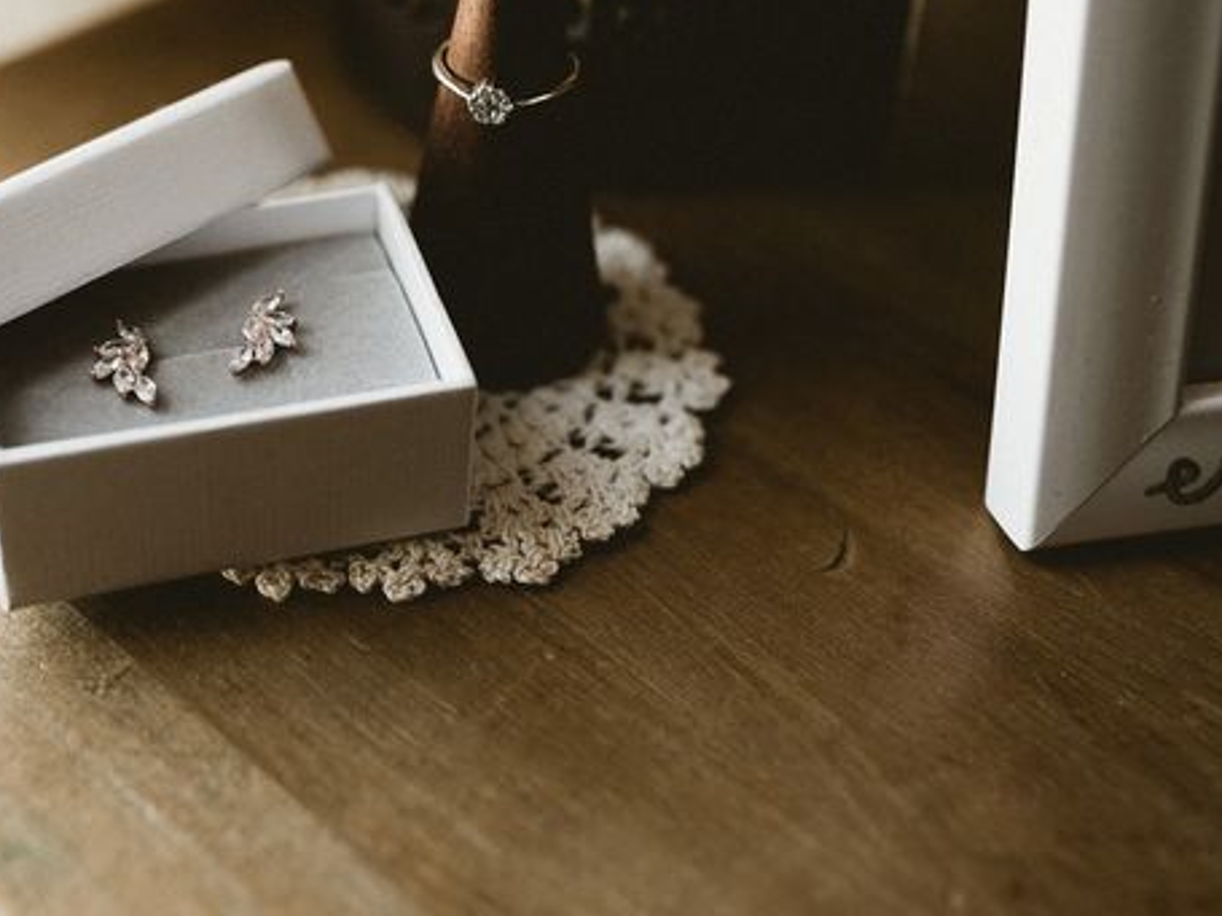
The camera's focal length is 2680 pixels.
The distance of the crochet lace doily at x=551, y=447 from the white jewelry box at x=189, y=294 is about 2 inches.
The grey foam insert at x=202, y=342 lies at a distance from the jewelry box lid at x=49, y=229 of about 1 inch.
